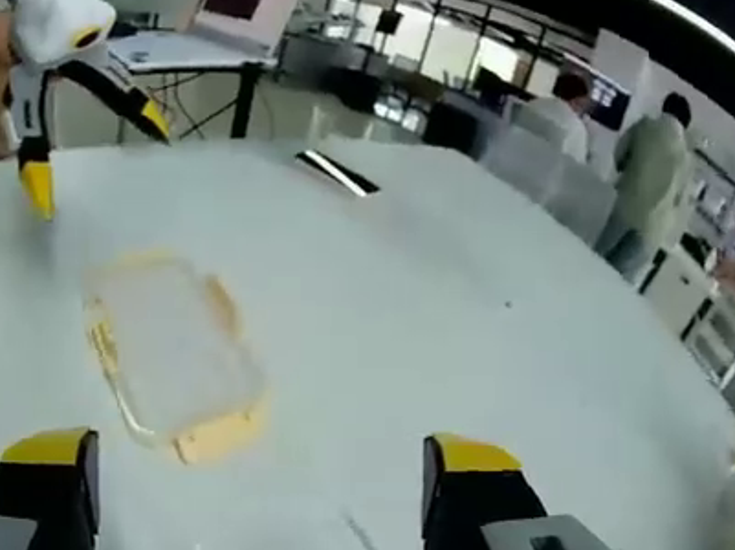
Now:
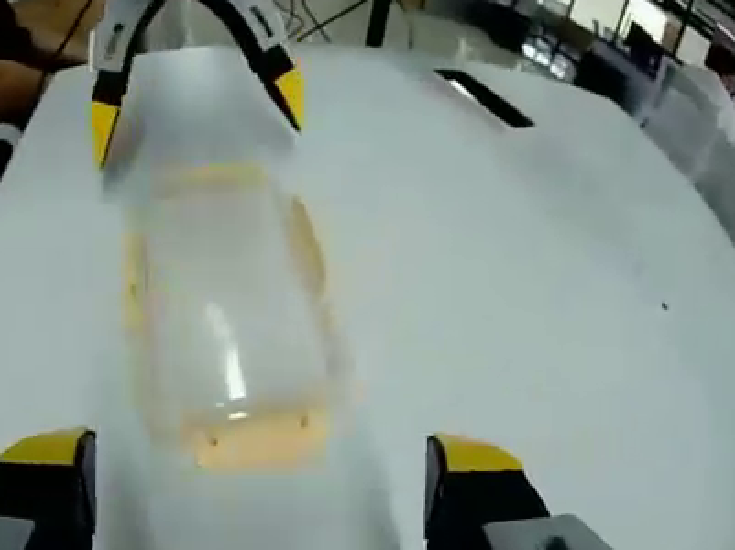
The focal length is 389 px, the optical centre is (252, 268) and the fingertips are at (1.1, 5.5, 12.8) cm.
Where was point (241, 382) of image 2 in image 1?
[193, 400]
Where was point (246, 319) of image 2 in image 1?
[187, 359]
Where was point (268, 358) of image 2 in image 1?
[209, 382]
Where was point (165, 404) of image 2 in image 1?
[143, 422]
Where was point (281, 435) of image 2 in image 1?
[230, 428]
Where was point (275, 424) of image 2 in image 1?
[224, 421]
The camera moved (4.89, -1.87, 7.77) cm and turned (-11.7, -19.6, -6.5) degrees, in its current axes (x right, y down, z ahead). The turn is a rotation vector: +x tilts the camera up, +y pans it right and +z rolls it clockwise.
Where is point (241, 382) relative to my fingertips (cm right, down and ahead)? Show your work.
In image 1: (193, 400)
Lens distortion: small
Without the rotation = (193, 400) rotated by (11.7, 19.6, 6.5) degrees = (318, 316)
Parallax in x = 318 − 241 = 77 px
Pixels from centre = 318 − 252 = 66 px
Depth = (focal length × move right − pixels from centre × move ahead) / parallax = (389 × 4.89 − 66 × 7.77) / 77 = (1902.21 − 512.82) / 77 = 1389.39 / 77 = 18.0 cm
Right of the camera ≈ -0.6 cm
Down from the camera ≈ 5.5 cm
Offset = (right, down, depth) − fingertips = (-0.6, 5.5, 18.0) − (1.1, 5.5, 12.8) = (-1.7, 0.0, 5.2) cm
Is that point where the fingertips would close? no
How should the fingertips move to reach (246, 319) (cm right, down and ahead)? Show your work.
In image 1: (187, 359)
Lens distortion: small
Without the rotation = (187, 359) rotated by (11.7, 19.6, 6.5) degrees = (316, 277)
Parallax in x = 316 − 246 = 70 px
Pixels from centre = 316 − 252 = 64 px
Depth = (focal length × move right − pixels from centre × move ahead) / parallax = (389 × 4.89 − 64 × 7.77) / 70 = (1902.21 − 497.28) / 70 = 1404.93 / 70 = 20.1 cm
Right of the camera = (x − centre x) × depth / focal length = (246 − 252) × 20.1 / 389 = -0.3 cm
Down from the camera = (y − centre y) × depth / focal length = (319 − 268) × 20.1 / 389 = 2.6 cm
Offset = (right, down, depth) − fingertips = (-0.3, 2.6, 20.1) − (1.1, 5.5, 12.8) = (-1.4, -2.9, 7.3) cm
Is that point where the fingertips would close? no
